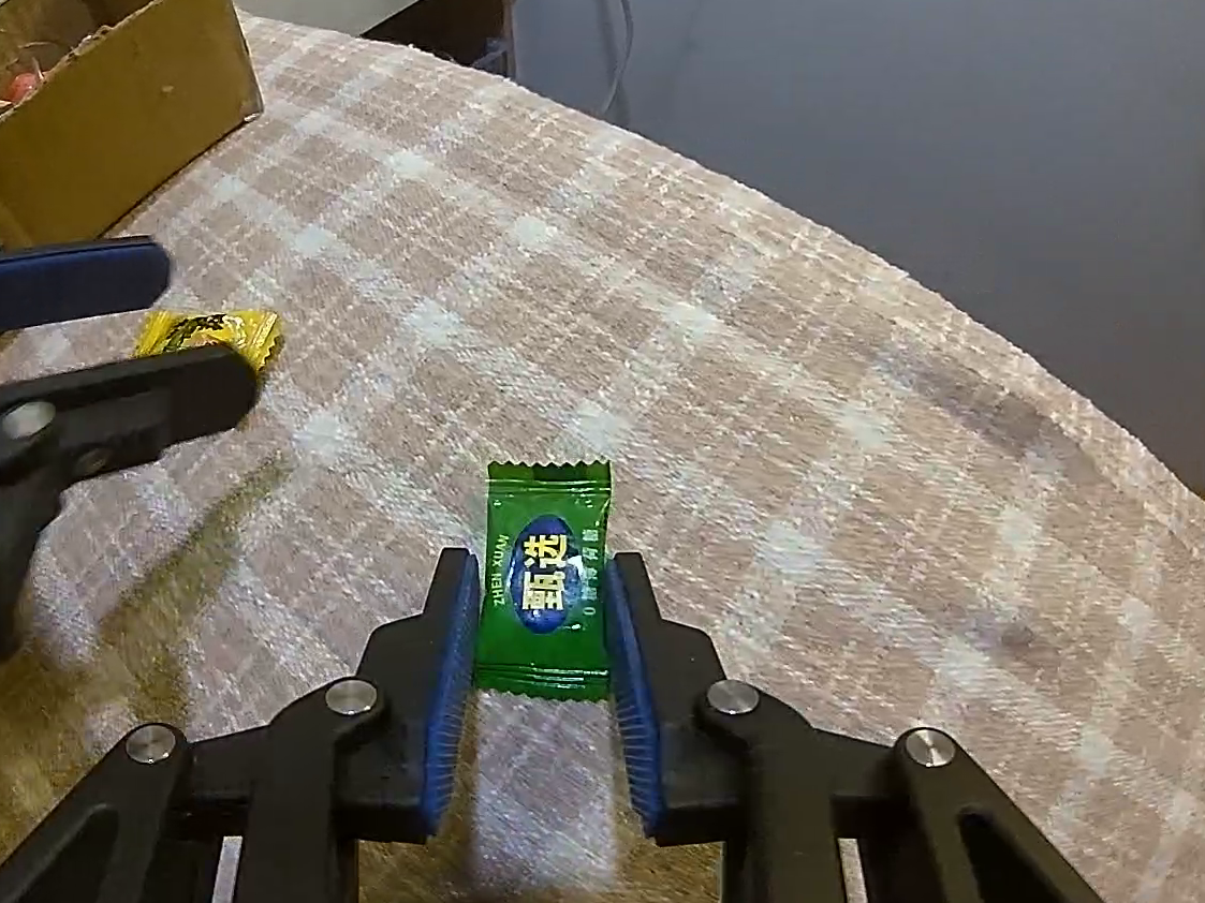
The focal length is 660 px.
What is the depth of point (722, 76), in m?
0.573
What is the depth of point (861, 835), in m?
0.063
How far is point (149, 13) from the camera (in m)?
0.150
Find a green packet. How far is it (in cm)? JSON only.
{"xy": [540, 635], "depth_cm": 11.6}
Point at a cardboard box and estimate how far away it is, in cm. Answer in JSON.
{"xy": [134, 40], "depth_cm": 15.1}
